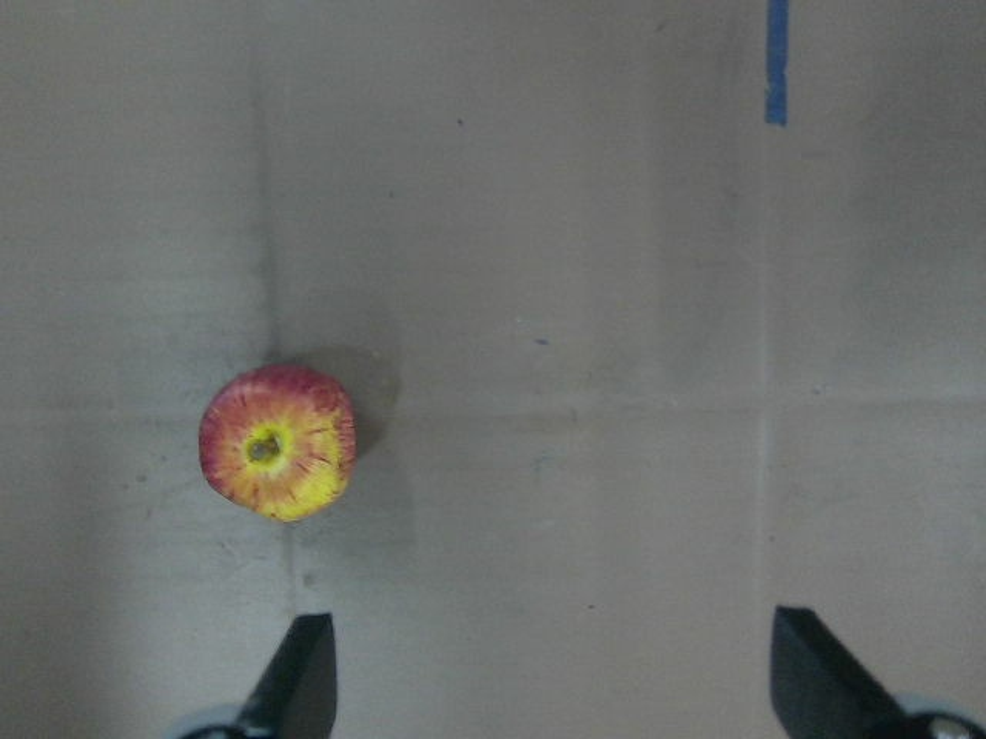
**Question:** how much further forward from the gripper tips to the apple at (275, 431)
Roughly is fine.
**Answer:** about 6 inches

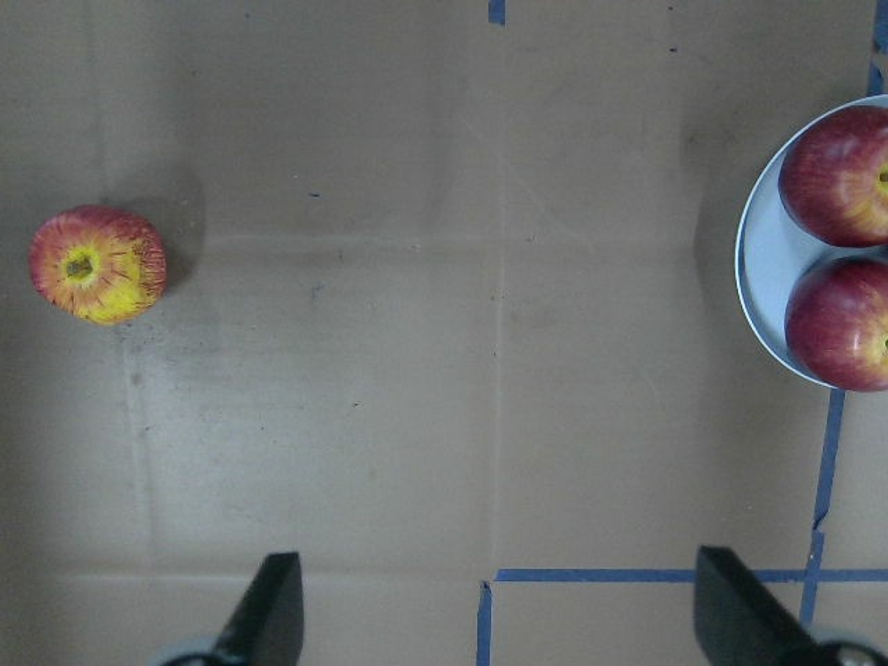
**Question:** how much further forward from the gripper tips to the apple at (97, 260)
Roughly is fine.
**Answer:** about 8 inches

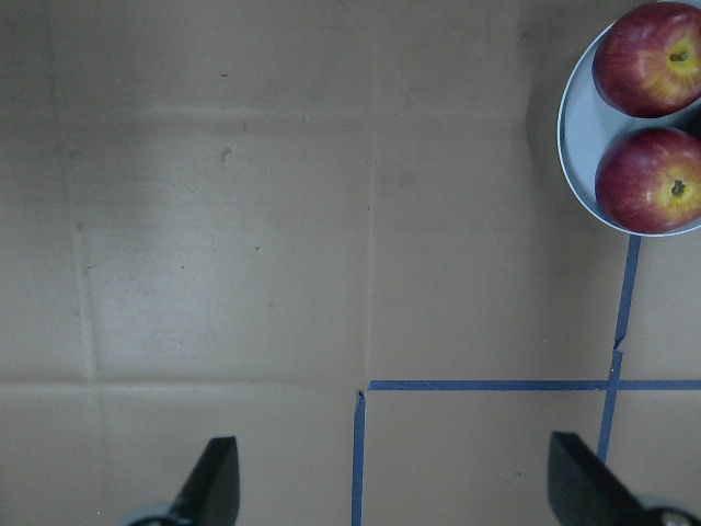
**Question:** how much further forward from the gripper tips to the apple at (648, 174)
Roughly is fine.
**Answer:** about 9 inches

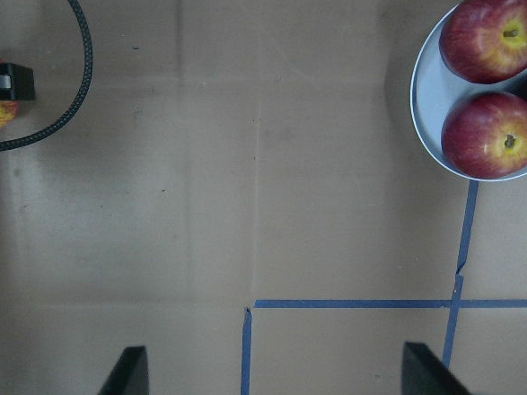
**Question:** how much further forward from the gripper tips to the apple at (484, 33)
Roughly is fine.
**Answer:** about 8 inches

